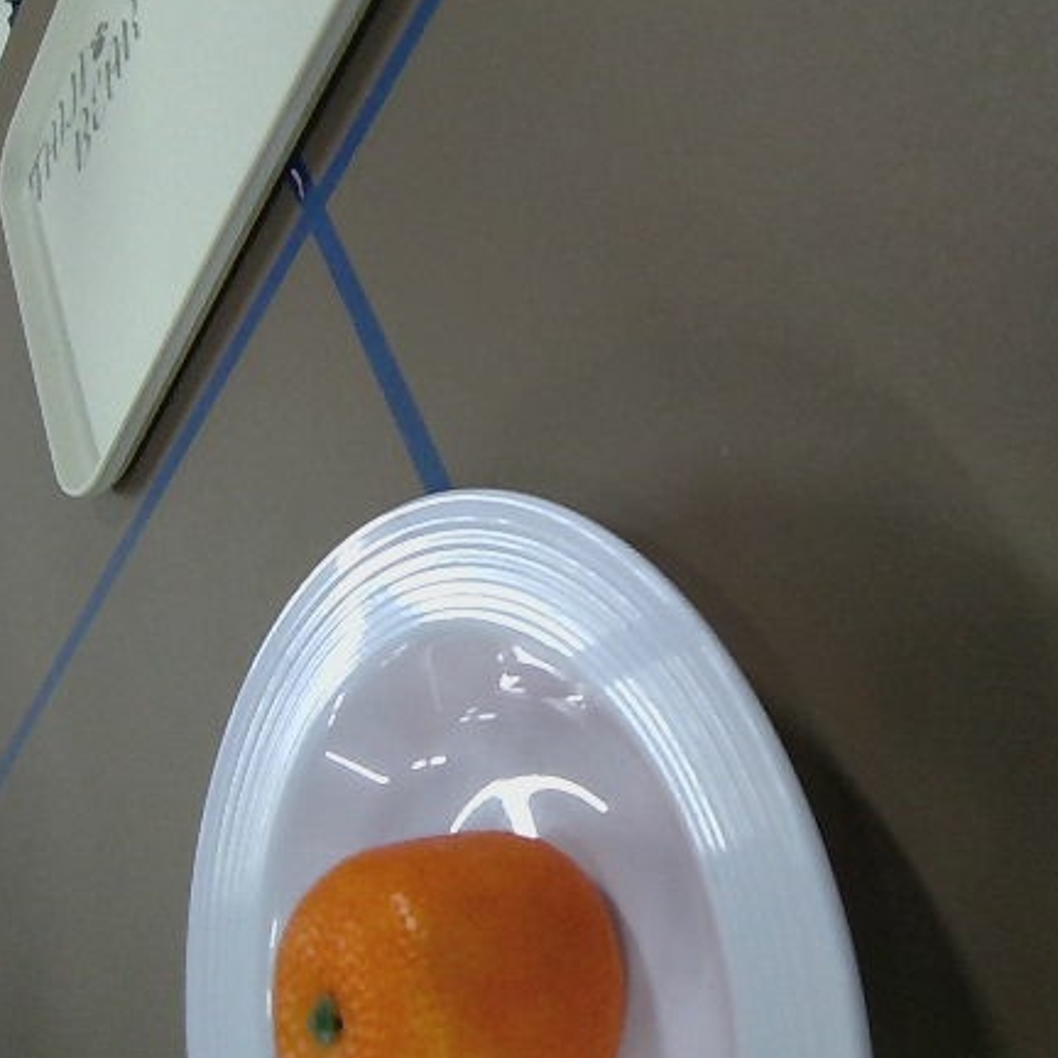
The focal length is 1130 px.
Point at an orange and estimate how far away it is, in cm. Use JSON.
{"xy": [449, 980], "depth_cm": 20.0}
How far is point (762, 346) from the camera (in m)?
0.24
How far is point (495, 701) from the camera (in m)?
0.25
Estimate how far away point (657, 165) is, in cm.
26.9
